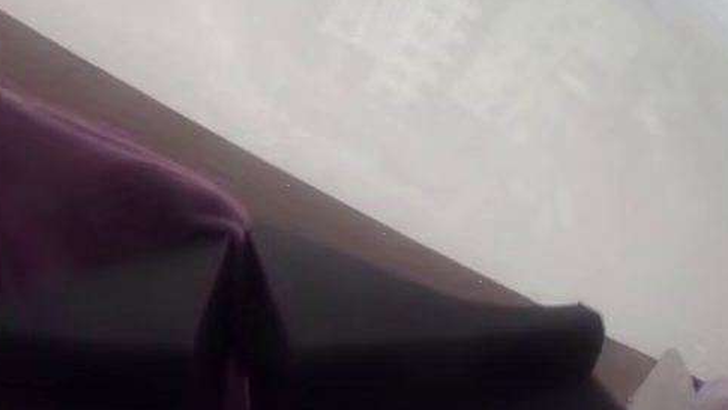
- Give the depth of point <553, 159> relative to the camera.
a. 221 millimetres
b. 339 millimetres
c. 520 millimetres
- b.
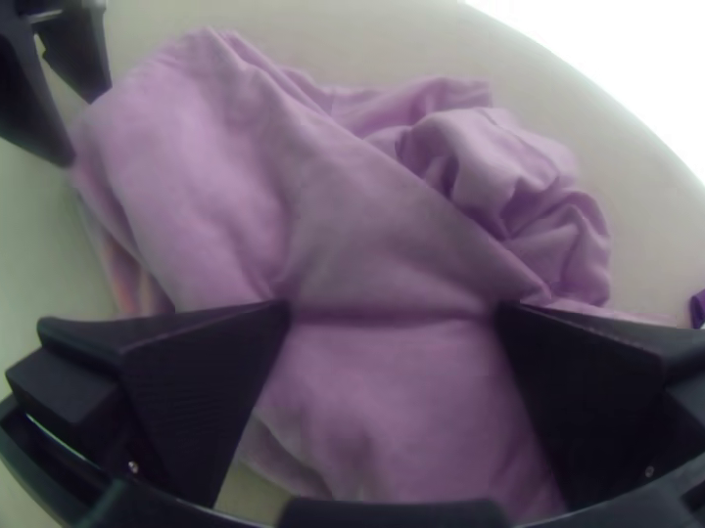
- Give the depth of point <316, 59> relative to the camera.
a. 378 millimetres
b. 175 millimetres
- b.
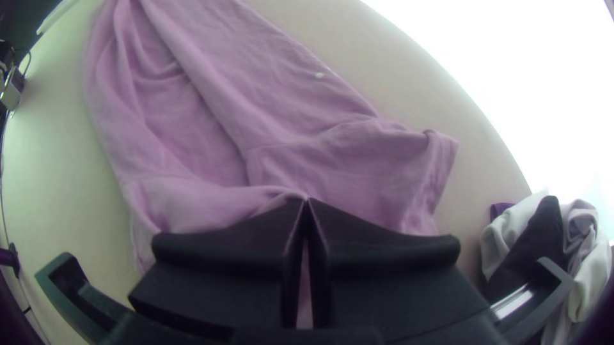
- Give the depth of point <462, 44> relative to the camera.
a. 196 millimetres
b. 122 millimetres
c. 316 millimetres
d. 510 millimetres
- c.
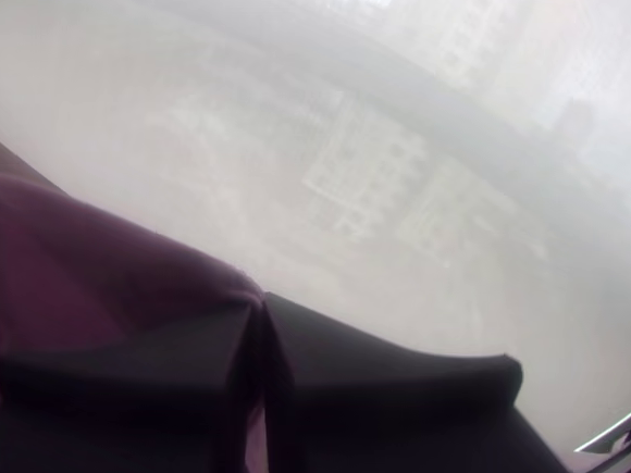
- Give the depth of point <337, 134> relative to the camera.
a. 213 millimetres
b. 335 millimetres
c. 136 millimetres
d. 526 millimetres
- b.
